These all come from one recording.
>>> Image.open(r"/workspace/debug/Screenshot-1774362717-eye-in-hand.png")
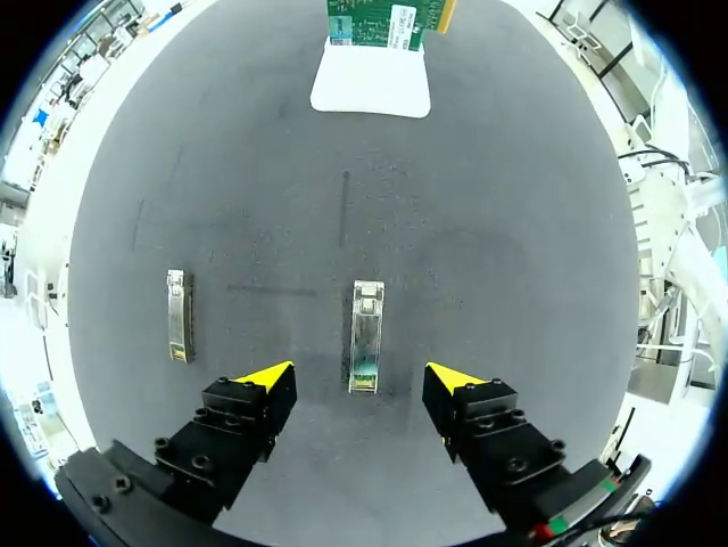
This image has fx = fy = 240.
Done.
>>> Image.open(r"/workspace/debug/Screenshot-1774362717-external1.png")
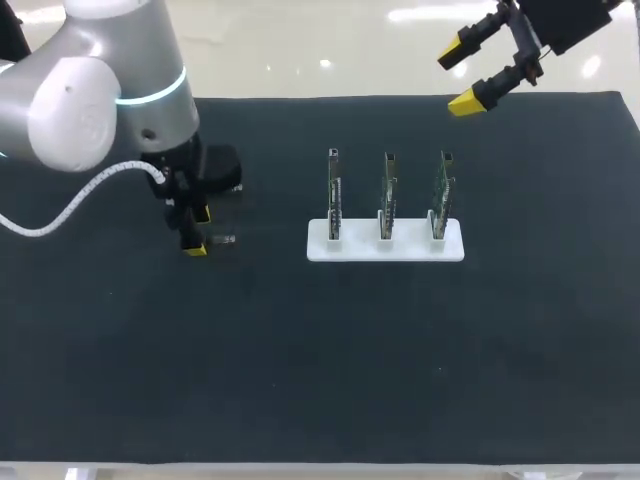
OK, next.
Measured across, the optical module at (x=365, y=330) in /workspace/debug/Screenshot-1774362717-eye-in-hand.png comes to 0.6 inches.
